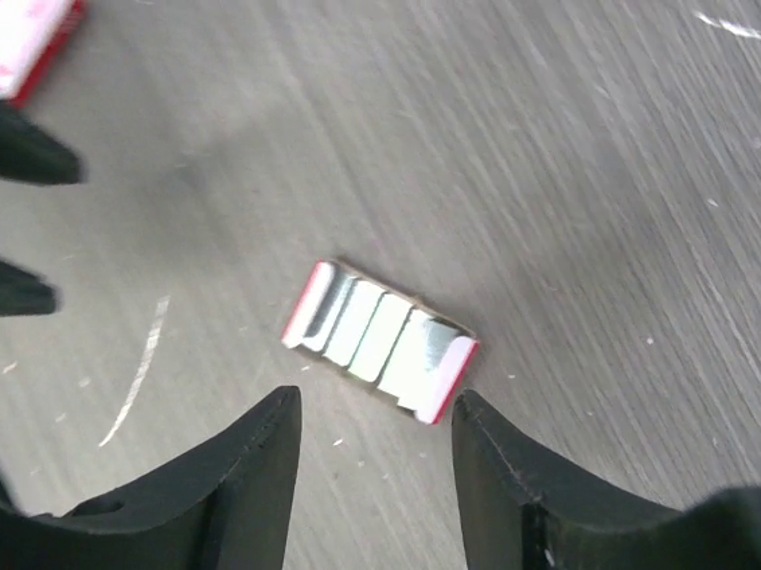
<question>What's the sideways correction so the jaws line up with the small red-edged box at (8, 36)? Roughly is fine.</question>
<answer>The lateral shift required before the jaws line up with the small red-edged box at (8, 36) is 16 cm left.</answer>
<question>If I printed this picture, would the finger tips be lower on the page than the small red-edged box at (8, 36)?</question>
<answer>Yes.</answer>
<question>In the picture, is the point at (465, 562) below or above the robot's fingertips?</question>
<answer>In the picture, the point at (465, 562) is below the robot's fingertips.</answer>
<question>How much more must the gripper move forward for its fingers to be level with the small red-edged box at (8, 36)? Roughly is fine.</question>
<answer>Measured along the approach axis, the fingertips are short of the small red-edged box at (8, 36) by 18 cm.</answer>
